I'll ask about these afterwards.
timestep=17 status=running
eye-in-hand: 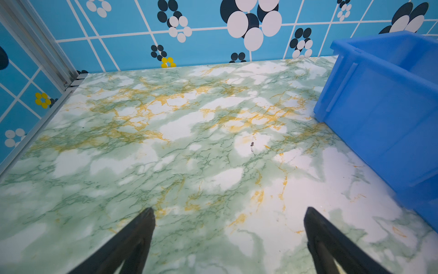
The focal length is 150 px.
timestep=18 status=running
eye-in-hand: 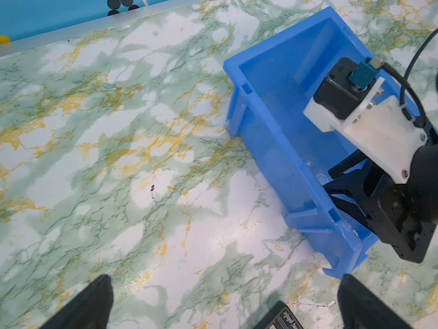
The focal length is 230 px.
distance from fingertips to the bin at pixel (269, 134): 155mm.
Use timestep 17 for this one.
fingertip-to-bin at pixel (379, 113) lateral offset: 187mm to the right.
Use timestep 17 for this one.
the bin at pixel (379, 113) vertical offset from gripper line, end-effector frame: 22mm up.
